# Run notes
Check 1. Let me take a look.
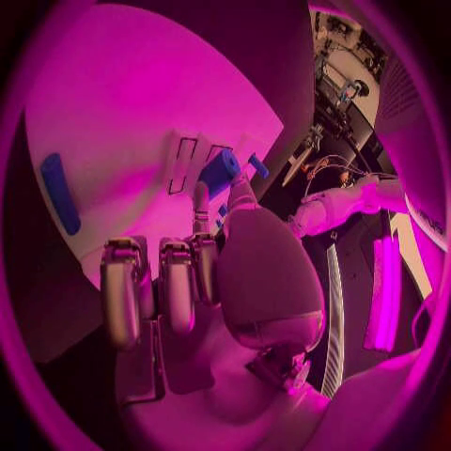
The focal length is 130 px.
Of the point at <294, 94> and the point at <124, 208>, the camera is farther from the point at <294, 94>.
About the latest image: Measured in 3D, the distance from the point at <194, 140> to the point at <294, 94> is 24.7 centimeters.
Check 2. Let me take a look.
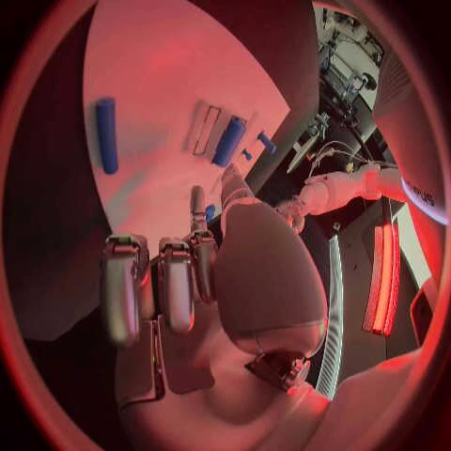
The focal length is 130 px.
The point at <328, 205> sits 38.0 centimeters from the camera.
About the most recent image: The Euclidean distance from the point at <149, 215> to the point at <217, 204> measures 24.1 centimeters.
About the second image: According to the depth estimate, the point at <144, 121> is 8.6 centimeters from the camera.
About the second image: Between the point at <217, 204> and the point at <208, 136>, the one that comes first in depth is the point at <208, 136>.
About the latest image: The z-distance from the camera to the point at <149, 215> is 18.6 centimeters.
